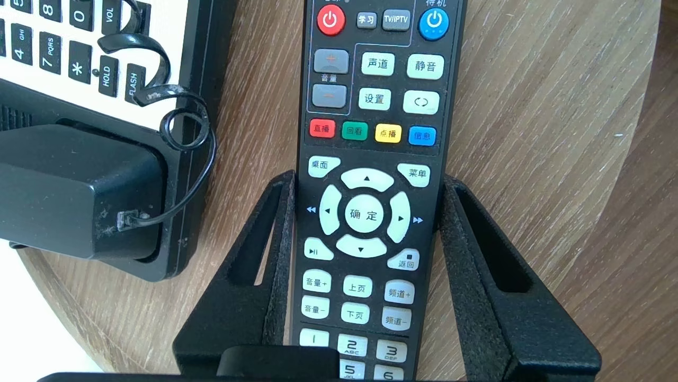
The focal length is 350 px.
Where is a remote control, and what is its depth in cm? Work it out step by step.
Location: (371, 158)
Edges: (298, 183), (440, 191)
Apparent span = √((440 - 298)² + (191 - 183)²) = 142 px
Actual span ≈ 4.9 cm
Depth = focal length · actual span / apparent span = 350 · 4.9 / 142 = 12.1 cm
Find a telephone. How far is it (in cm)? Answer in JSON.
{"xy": [79, 58], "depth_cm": 14.0}
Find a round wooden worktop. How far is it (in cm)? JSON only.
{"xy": [540, 132], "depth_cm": 12.8}
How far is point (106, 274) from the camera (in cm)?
23.3
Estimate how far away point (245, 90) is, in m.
0.164
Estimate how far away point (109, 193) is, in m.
0.124
